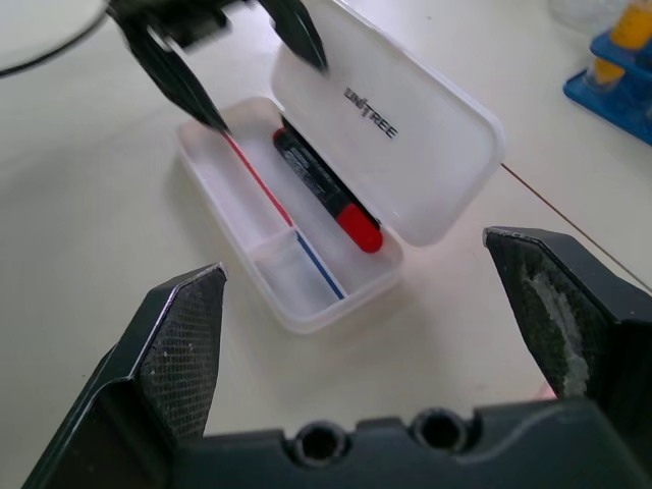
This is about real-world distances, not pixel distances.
(1) So how far is point (x=184, y=347) from point (x=562, y=215)?
Solution: 32.6 centimeters.
(2) How do point (x=420, y=165) and point (x=562, y=215) compare, which is closer to the camera?
Solution: Point (x=420, y=165).
(3) Estimate the distance from the camera to point (x=619, y=25).
Solution: 33.7 centimeters.
(4) Say whether point (x=419, y=131) is located less than 10 centimeters from the camera that shot this. (Y/N)
Solution: N.
